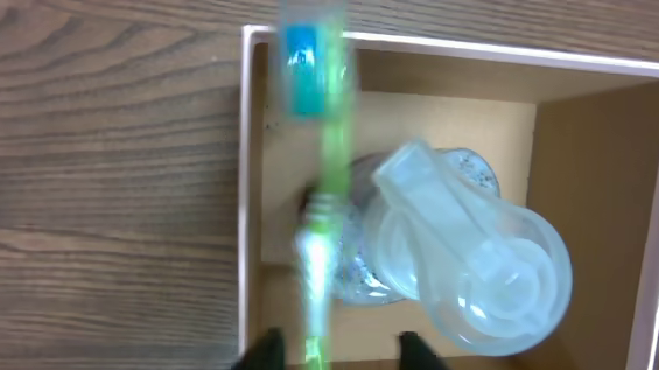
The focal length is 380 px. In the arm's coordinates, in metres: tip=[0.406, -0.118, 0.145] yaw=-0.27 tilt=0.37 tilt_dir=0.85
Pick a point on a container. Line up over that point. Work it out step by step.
Container: at (577, 121)
Where the gripper would land: (303, 233)
Offset right in the picture ≈ 0.153 m
Offset up in the picture ≈ 0.070 m
Picture right, in the arm's axes = (cos(yaw), sin(yaw)) = (cos(-0.27), sin(-0.27)) = (0.964, -0.267)
Picture up, in the arm's axes = (-sin(yaw), cos(yaw)) = (0.267, 0.964)
Move = offset right × picture right + offset up × picture up = 0.153 × (0.964, -0.267) + 0.070 × (0.267, 0.964) = (0.166, 0.027) m
New position = tip + move = (0.406, -0.118) + (0.166, 0.027) = (0.572, -0.091) m
Distance to move = √(0.166² + 0.027²) = 0.168 m
Lined up already (within 0.02 m)? 0.168 ≥ 0.02, so no
